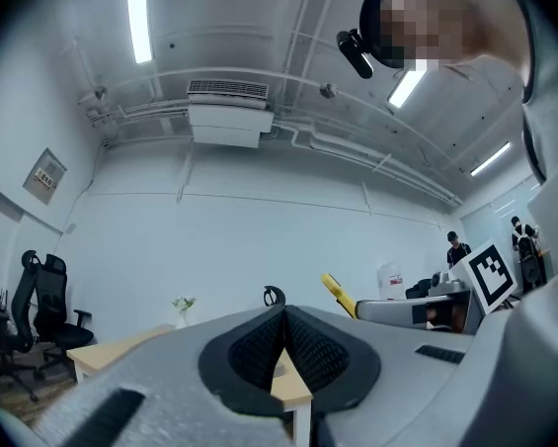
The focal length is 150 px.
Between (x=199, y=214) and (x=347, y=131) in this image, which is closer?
(x=199, y=214)

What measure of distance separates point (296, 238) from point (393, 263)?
1243 millimetres

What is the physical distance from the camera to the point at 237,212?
1.66m

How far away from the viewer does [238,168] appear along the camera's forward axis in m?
1.93

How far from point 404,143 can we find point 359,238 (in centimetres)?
265.2

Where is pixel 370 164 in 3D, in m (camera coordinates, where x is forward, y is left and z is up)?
(1.977, -1.381, 0.905)

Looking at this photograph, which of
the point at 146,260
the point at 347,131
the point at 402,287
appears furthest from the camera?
the point at 347,131

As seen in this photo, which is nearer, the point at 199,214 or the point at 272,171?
the point at 199,214

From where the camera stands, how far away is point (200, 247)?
4.614 feet

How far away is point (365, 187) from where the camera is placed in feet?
7.55

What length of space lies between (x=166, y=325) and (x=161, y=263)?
602mm

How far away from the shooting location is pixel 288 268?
1493 millimetres

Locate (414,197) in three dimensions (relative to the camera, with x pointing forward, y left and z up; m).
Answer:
(2.639, -3.018, 0.625)

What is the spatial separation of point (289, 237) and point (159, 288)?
4.746ft

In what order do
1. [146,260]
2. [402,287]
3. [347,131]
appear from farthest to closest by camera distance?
[347,131], [402,287], [146,260]

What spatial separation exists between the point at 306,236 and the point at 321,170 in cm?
117.7

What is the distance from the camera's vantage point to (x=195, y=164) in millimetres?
1838

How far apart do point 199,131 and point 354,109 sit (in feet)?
7.80

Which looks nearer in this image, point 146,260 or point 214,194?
point 146,260

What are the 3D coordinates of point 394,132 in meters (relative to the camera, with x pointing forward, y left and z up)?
(2.333, -2.337, 1.903)

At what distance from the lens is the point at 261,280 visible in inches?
54.72

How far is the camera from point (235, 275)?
1362 mm

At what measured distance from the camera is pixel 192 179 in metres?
1.73
